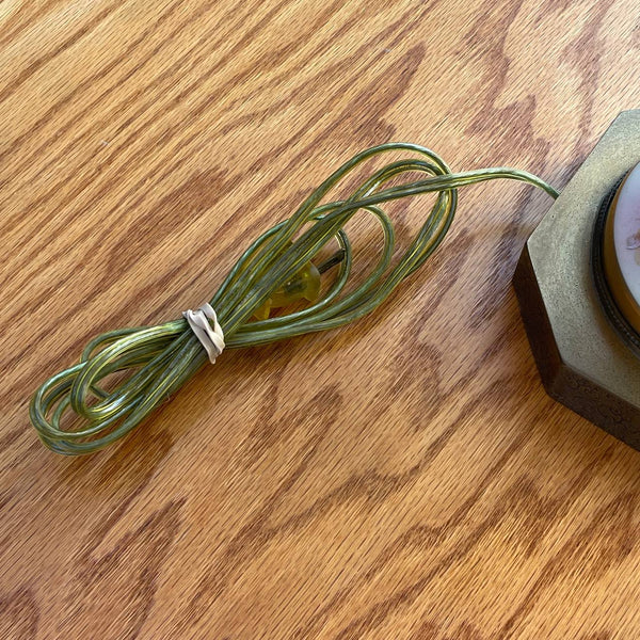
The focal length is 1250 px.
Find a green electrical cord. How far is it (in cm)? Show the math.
Pixel: (251, 292)
Edges: (37, 429), (511, 169)
Apparent span = sqrt((511 - 37)^2 + (429 - 169)^2) = 541 px
Actual span: about 24.7 cm
Distance from the camera = focal length * actual span / apparent span = 1250 * 24.7 / 541 = 57.1 cm
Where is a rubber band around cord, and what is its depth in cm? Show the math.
Pixel: (206, 330)
Edges: (197, 309), (218, 355)
Apparent span = sqrt((218 - 197)^2 + (355 - 309)^2) = 51 px
Actual span: about 2.2 cm
Distance from the camera = focal length * actual span / apparent span = 1250 * 2.2 / 51 = 53.9 cm
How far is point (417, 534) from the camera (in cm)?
56.5
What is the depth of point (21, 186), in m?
0.628
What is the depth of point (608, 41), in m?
0.652
